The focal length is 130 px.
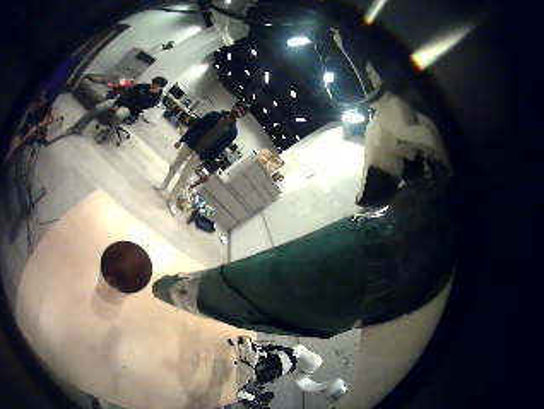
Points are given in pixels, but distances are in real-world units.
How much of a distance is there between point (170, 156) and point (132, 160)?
109.1 centimetres

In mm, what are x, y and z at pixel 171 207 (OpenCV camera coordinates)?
(-1229, 3, 1279)

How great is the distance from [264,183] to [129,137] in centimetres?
246.3

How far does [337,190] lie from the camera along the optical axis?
5.296 feet

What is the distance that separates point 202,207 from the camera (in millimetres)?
1696

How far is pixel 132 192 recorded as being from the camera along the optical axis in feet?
2.735

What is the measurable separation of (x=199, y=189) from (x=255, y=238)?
3.822 ft

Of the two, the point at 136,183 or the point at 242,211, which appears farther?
the point at 242,211

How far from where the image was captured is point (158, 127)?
2.328m

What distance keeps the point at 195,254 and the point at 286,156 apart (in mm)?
2740

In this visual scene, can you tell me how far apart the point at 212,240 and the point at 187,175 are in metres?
1.022

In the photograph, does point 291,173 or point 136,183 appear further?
point 291,173

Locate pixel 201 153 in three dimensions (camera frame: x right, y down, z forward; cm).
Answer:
(-74.6, -61.7, 126.5)

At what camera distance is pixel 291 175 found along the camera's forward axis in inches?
94.25

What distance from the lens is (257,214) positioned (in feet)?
7.142

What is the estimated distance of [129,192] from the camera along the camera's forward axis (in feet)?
2.588

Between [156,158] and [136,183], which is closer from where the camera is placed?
[136,183]

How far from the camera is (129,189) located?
807 mm

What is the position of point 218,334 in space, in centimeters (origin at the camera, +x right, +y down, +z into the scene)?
(-17.8, 56.2, 34.3)

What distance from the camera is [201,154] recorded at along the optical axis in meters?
1.275

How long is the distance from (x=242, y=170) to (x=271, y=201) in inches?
27.77
